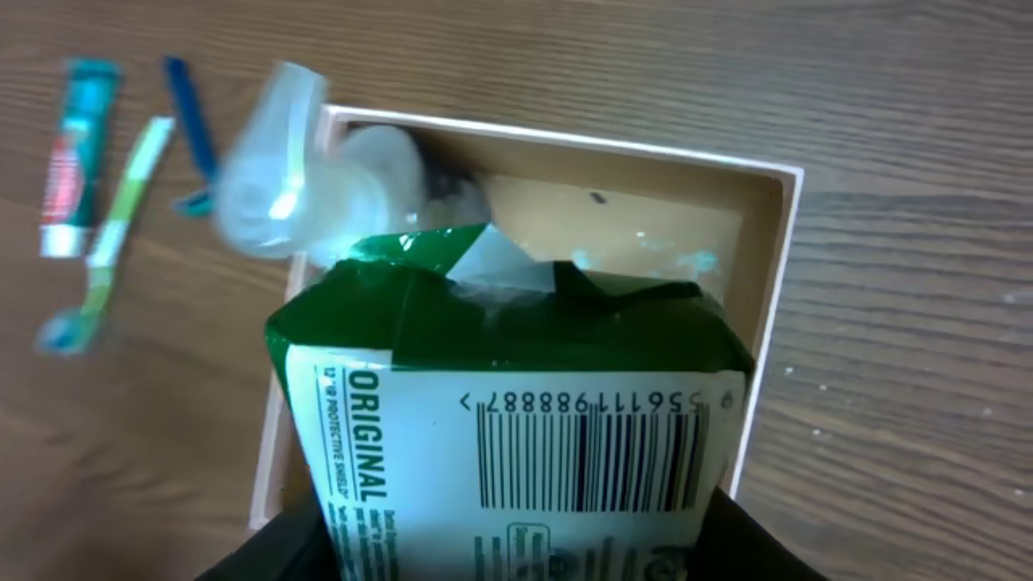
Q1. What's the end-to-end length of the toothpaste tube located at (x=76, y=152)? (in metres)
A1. 0.146 meters

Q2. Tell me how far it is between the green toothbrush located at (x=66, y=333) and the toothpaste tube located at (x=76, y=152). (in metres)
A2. 0.134 meters

